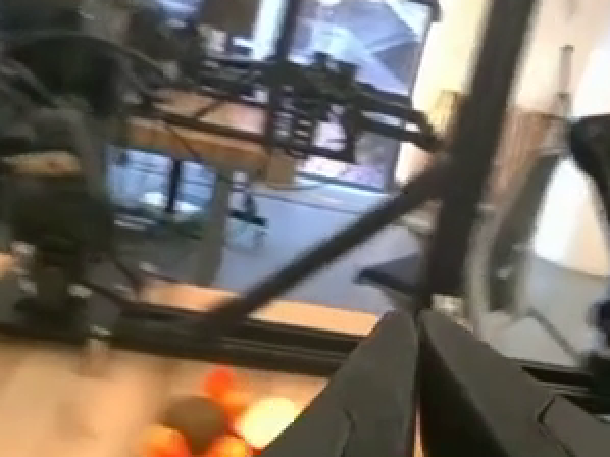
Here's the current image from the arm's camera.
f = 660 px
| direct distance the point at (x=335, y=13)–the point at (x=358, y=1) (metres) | 0.15 |
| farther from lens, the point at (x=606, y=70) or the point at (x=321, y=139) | point at (x=606, y=70) |
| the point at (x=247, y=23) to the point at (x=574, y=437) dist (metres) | 3.02 |
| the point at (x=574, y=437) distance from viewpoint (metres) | 0.06 |
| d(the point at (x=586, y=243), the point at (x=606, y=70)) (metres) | 1.01 |
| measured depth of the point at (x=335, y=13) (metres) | 3.83 |
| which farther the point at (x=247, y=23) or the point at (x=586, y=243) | point at (x=586, y=243) |
